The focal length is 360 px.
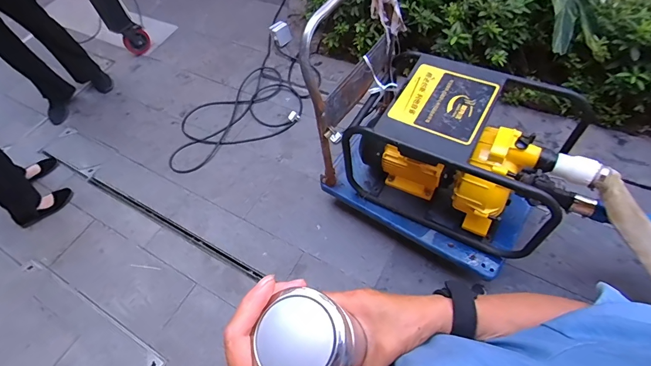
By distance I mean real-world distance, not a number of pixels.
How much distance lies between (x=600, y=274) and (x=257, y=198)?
1.269 m

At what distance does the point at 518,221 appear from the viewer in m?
1.149

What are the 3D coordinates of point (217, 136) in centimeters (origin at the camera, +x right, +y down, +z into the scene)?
(-50.9, -21.9, 168.7)

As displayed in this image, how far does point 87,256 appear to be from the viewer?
1.472 metres

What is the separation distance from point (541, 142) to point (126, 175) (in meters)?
1.830

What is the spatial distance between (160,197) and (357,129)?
3.332ft

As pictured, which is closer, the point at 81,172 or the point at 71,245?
the point at 71,245

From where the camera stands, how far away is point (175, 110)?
181.7 cm

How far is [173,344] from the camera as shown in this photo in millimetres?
1236

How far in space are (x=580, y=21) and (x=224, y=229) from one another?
163.3 centimetres

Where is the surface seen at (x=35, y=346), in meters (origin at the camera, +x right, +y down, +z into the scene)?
(-1.046, 0.591, 1.292)

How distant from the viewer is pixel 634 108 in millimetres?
1404

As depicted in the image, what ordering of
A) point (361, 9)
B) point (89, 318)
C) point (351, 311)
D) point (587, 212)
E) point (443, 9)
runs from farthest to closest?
point (361, 9) > point (443, 9) > point (89, 318) > point (587, 212) > point (351, 311)

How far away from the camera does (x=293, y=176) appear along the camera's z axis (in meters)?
1.537

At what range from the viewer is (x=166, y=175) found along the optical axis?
163.1cm

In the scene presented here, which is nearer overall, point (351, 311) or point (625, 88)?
point (351, 311)

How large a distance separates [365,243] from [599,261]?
0.800 metres

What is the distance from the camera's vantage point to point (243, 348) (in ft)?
0.740

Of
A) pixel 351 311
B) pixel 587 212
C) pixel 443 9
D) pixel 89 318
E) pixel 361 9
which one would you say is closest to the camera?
pixel 351 311

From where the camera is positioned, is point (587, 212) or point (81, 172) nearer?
point (587, 212)

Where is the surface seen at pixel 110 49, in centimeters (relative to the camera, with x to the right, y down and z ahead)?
(-129.1, -80.1, 215.3)

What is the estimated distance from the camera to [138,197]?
1.589 m

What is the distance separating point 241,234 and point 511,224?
977 mm
